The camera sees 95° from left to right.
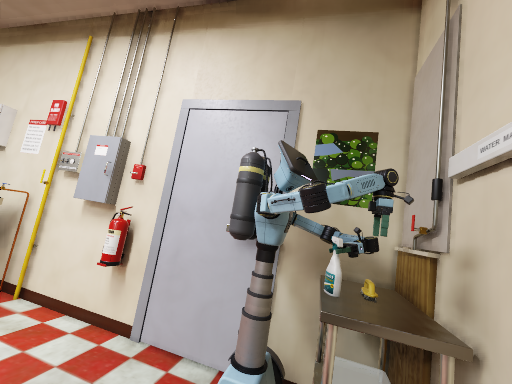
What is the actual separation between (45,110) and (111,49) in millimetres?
1046

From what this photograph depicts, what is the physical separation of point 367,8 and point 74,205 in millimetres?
3172

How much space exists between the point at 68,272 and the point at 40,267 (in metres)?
0.369

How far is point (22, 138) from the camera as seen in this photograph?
2.706 meters

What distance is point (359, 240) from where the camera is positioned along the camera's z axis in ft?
3.839

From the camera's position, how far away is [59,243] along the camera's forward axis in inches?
90.17

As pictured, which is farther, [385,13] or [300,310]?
[385,13]

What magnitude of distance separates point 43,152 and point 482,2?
3.663 metres

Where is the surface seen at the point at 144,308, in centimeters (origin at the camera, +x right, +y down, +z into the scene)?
(-91.2, 95.3, 191.4)

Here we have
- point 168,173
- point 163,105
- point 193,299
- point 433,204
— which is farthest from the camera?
point 163,105

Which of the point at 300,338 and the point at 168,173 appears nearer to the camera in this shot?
the point at 300,338

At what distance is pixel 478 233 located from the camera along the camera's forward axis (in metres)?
0.817

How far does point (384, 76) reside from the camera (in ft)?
5.748

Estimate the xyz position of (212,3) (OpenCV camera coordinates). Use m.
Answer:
(-0.430, -1.862, 2.313)

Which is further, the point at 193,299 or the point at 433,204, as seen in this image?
the point at 193,299

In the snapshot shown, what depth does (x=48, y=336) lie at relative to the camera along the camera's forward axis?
1.772 m

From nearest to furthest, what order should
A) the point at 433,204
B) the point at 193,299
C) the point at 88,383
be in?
the point at 433,204 → the point at 88,383 → the point at 193,299

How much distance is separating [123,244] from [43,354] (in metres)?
0.828

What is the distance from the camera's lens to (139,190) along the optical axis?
7.060ft

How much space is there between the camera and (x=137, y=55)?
2457mm

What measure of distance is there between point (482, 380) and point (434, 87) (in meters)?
1.346

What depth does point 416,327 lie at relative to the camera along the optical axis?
83.9 cm

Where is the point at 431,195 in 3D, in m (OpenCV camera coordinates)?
(0.815, 0.016, 1.087)
